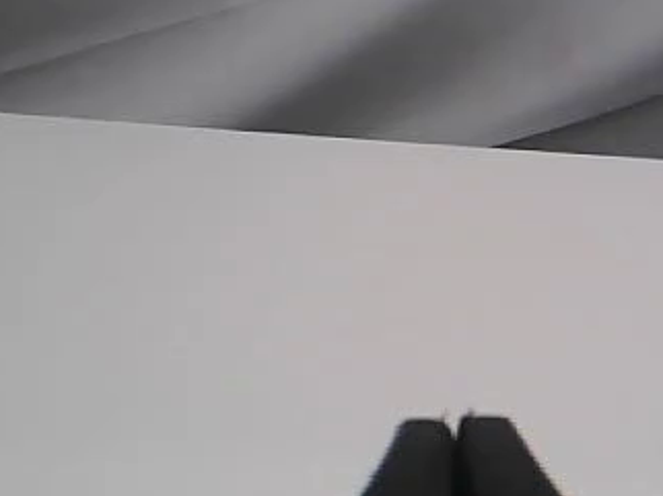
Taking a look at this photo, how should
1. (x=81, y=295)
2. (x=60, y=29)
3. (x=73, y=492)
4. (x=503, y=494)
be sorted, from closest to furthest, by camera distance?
(x=503, y=494) < (x=73, y=492) < (x=81, y=295) < (x=60, y=29)

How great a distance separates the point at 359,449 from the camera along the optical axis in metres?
0.417

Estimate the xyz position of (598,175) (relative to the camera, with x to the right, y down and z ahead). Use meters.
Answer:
(0.169, -0.046, 0.631)

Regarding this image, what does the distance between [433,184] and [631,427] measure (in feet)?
0.811

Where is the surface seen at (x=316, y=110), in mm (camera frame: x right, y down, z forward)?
(-12, -112, 832)

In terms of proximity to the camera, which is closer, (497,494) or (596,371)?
(497,494)

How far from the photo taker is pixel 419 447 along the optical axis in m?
0.110

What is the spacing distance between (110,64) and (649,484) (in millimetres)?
584

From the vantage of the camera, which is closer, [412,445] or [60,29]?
[412,445]

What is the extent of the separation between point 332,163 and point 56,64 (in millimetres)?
292

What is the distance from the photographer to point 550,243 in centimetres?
55.9

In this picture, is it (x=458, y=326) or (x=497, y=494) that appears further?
(x=458, y=326)

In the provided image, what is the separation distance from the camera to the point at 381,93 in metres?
0.819

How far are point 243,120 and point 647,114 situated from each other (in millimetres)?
331

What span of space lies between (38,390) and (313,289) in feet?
0.461

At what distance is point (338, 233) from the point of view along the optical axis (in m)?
0.578

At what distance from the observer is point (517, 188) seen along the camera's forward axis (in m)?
0.618

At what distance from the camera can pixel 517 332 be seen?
0.485 m

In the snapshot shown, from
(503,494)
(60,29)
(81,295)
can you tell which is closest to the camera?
(503,494)

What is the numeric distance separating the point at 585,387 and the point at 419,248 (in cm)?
14.7

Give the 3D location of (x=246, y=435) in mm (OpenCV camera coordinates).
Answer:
(-35, 79, 431)

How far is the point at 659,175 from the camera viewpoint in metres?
0.627

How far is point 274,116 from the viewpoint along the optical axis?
839 millimetres
